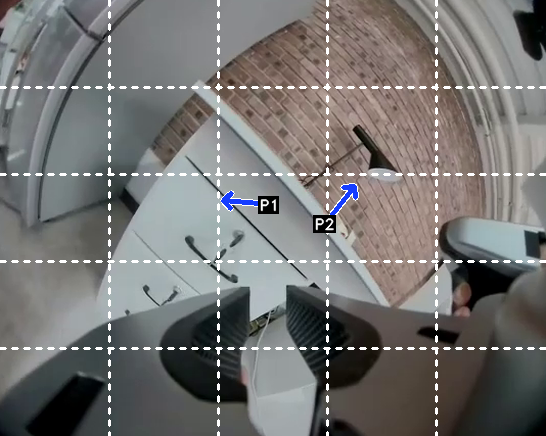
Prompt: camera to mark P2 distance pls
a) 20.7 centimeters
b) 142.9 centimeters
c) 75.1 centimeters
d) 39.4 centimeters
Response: c

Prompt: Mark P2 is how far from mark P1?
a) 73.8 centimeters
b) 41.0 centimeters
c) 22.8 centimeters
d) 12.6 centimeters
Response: a

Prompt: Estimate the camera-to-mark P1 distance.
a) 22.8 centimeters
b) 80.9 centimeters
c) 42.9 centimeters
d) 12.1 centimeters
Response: a

